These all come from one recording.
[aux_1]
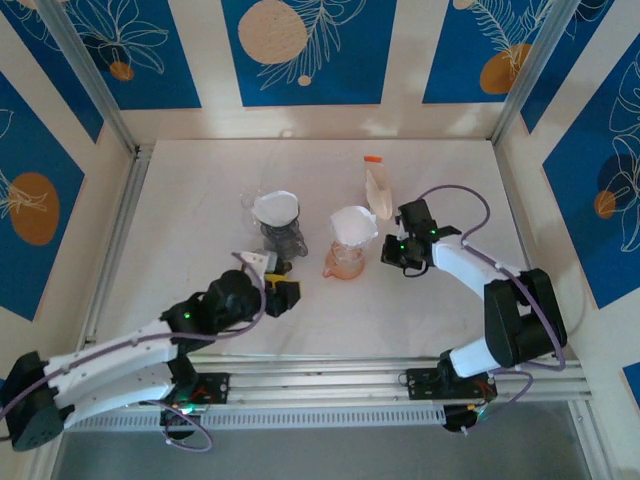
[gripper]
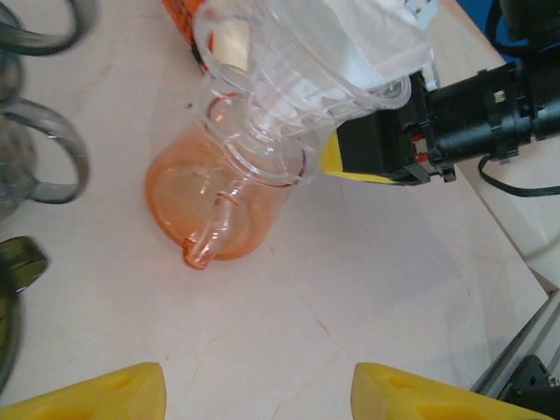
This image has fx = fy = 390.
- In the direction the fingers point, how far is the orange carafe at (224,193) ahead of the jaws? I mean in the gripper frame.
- about 6.2 inches
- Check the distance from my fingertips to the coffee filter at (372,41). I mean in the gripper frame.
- about 6.1 inches
